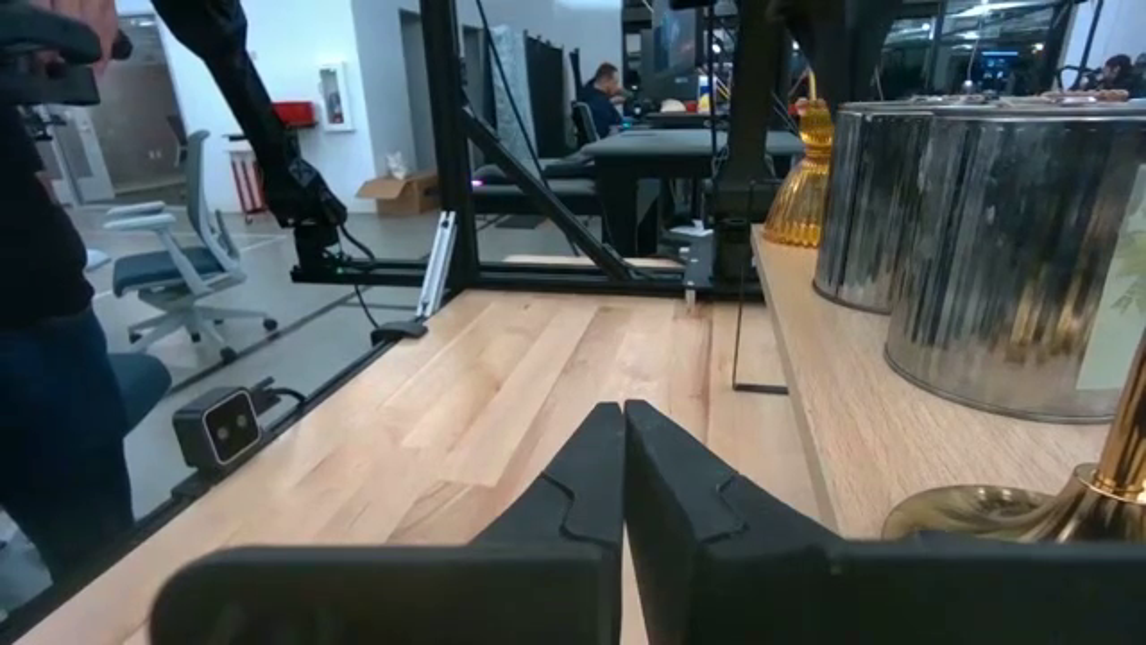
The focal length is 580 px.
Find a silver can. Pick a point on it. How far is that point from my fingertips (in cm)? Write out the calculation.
Where the fingertips would meet: at (625, 424), depth ≈ 10.9 cm
Silver can: at (1021, 285), depth ≈ 17.6 cm
Ahead = object depth − fingertip depth = 17.6 − 10.9 = 6.7 cm
Right of the fingertips ≈ 12.8 cm
Down from the fingertips ≈ -3.1 cm
Distance = √(ahead² + right² + down²) = √(6.7² + 12.8² + (-3.1)²) = 14.8 cm
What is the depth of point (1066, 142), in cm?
16.4
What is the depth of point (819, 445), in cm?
17.4
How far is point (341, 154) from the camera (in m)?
5.339
